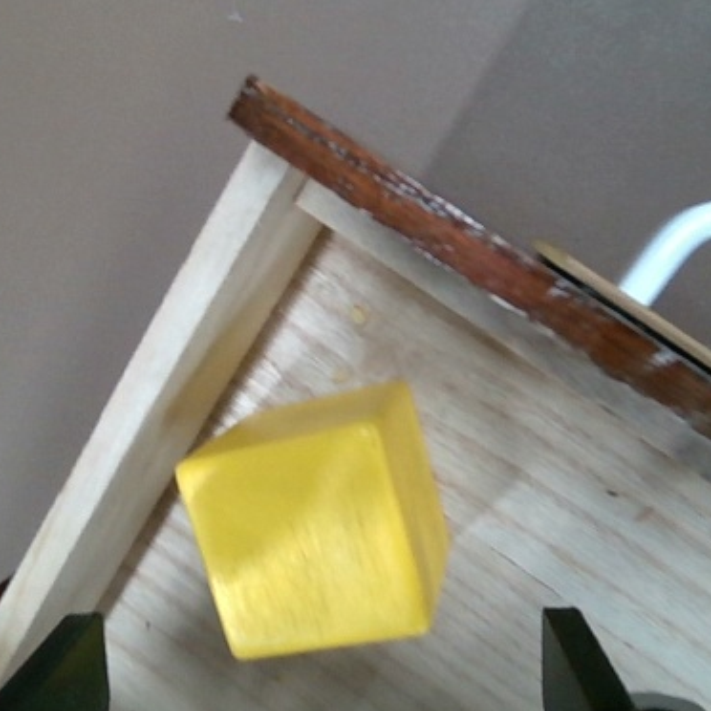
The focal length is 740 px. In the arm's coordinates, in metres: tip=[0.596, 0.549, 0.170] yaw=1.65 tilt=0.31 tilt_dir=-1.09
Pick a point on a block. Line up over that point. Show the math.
Block: at (318, 522)
Where the gripper would land: (326, 620)
Gap right in the picture ≈ -0.002 m
Gap up in the picture ≈ 0.023 m
Picture right, in the arm's axes = (cos(yaw), sin(yaw)) = (cos(1.65), sin(1.65)) = (-0.079, 0.997)
Picture up, in the arm's axes = (-sin(yaw), cos(yaw)) = (-0.997, -0.079)
Move = gap right × picture right + gap up × picture up = -0.002 × (-0.079, 0.997) + 0.023 × (-0.997, -0.079) = (-0.023, -0.004) m
Target = tip + move = (0.596, 0.549) + (-0.023, -0.004) = (0.573, 0.545) m
Distance to move = √((-0.023)² + (-0.004)²) = 0.023 m
Lined up to begin with (within 0.02 m)? 0.023 ≥ 0.02, so no
